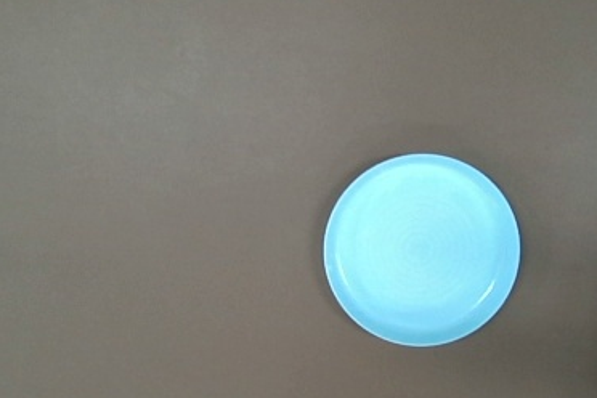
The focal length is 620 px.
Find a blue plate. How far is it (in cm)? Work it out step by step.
Position in the image: (421, 249)
Endpoints: (323, 250), (520, 250)
Apparent size = 520 - 323 = 197 px
Physical size ~ 18.9 cm
Depth = focal length * physical size / apparent size = 620 * 18.9 / 197 = 59.5 cm
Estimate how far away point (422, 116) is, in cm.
60.2
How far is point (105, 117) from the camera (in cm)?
62.7
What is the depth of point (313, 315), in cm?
63.4
